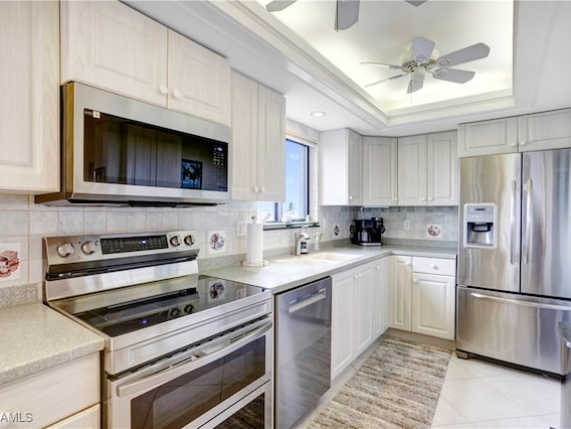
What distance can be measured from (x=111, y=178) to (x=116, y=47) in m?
0.54

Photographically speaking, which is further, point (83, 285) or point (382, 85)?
point (382, 85)

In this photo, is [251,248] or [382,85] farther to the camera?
[382,85]

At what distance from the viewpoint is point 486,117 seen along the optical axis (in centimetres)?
275

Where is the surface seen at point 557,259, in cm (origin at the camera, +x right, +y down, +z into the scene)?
(213, 35, 244)

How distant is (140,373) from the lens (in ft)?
3.37

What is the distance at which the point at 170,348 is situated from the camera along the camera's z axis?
1.11 metres

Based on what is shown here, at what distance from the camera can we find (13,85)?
3.46 ft

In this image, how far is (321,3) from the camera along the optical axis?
1.78 m

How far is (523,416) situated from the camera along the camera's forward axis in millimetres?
2033

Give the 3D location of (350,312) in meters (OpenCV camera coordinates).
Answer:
(0.51, 0.77, 2.46)

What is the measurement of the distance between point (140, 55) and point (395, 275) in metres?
2.91

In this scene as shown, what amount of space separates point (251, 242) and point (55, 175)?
4.12 feet

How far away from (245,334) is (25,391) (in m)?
0.79

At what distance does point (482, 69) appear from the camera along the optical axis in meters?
2.54

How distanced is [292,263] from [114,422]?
157 centimetres

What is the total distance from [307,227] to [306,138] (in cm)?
90

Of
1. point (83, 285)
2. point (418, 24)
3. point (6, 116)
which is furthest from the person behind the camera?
point (418, 24)

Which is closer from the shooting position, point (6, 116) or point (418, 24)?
point (6, 116)

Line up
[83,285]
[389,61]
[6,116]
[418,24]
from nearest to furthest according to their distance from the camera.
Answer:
[6,116], [83,285], [418,24], [389,61]

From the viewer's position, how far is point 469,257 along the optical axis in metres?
2.82

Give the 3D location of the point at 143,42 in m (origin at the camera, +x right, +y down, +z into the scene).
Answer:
(-0.62, -0.75, 1.36)

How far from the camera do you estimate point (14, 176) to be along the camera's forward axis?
1058 millimetres
